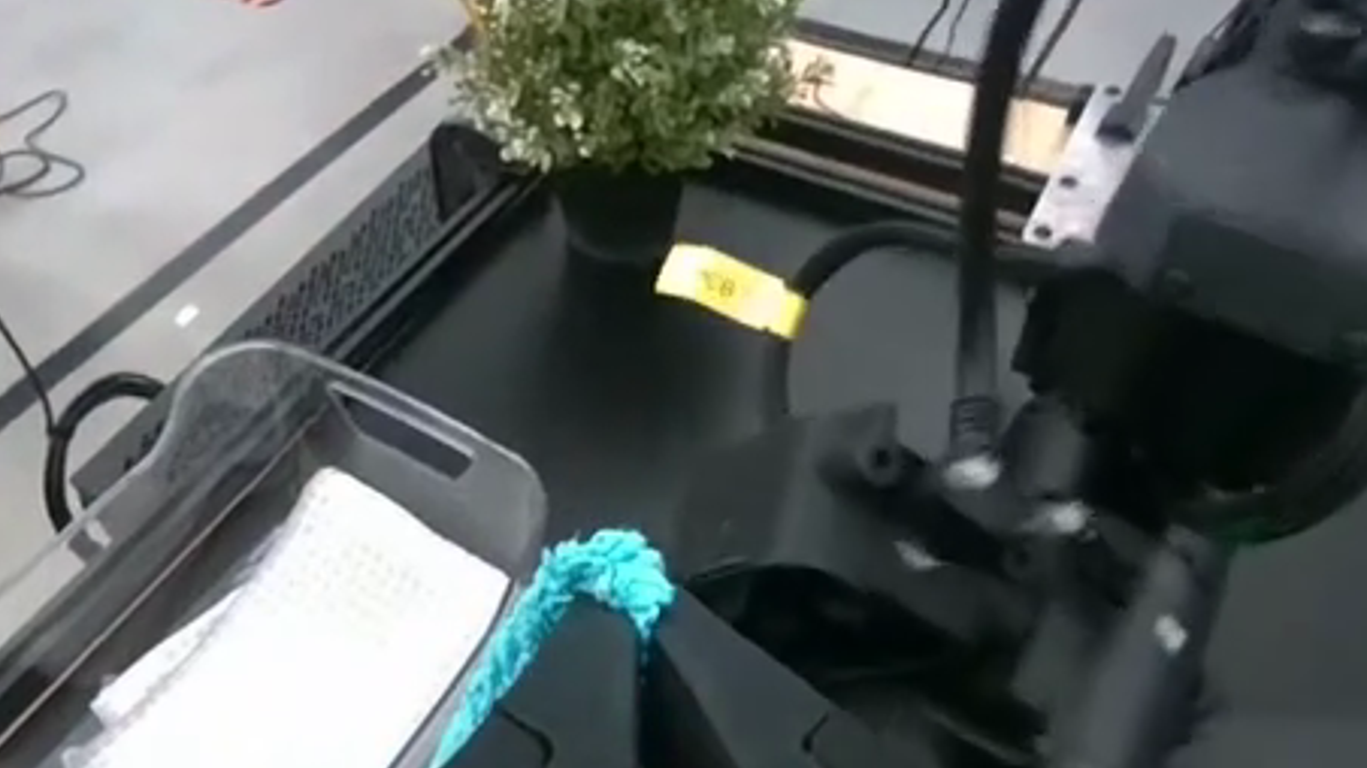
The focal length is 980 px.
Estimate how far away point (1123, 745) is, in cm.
17.6
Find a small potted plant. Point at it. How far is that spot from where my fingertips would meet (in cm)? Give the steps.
Where the fingertips would meet: pixel (637, 638), depth: about 11.0 cm
Small potted plant: pixel (621, 68), depth: about 43.1 cm
Forward = object depth - fingertip depth = 43.1 - 11.0 = 32.1 cm
Right of the fingertips: about 2.3 cm
Down from the fingertips: about -19.5 cm
Total distance = sqrt(forward^2 + right^2 + down^2) = sqrt(32.1^2 + 2.3^2 + (-19.5)^2) = 37.6 cm
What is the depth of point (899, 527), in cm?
18.3
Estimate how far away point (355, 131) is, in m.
2.23
